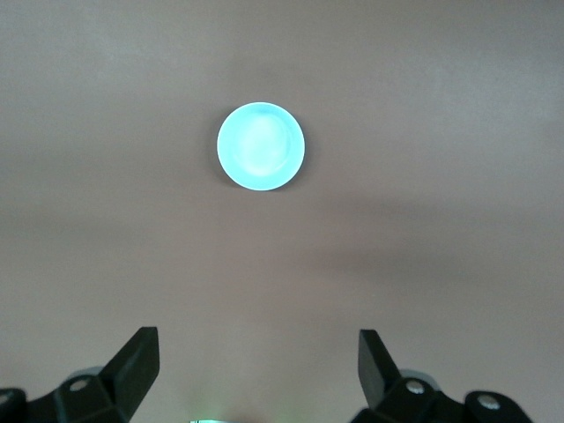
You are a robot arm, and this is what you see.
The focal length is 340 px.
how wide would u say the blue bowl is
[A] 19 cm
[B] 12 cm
[B]
